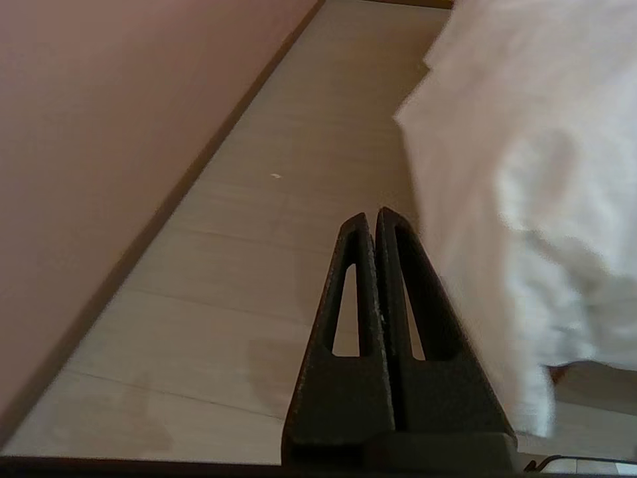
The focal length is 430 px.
Question: Next: pixel [160, 196] or pixel [255, 48], which is closer to the camera? Answer in JSON.
Answer: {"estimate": "pixel [160, 196]"}

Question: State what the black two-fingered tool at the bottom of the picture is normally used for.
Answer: Gripping and picking up objects

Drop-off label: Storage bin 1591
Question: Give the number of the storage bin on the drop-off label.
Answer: The storage bin number is 1591.

Question: Estimate the distance from the camera to pixel [578, 189]. I need it in centimetres. Answer in JSON.
Answer: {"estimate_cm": 34.8}

Question: The floor seen at [282, 198] is further than pixel [603, 401] by how much? I need it in centimetres. Answer in JSON.
Answer: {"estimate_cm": 39.8}

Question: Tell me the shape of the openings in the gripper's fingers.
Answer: The openings are long and narrow, tapering toward the tips.

Question: Quick one: depth of pixel [85, 62]? I need it in centimetres. Answer in JSON.
Answer: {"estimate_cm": 73.5}

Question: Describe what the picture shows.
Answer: A black gripper points over a pale floor with a wall on the left and white draped fabric on the right.

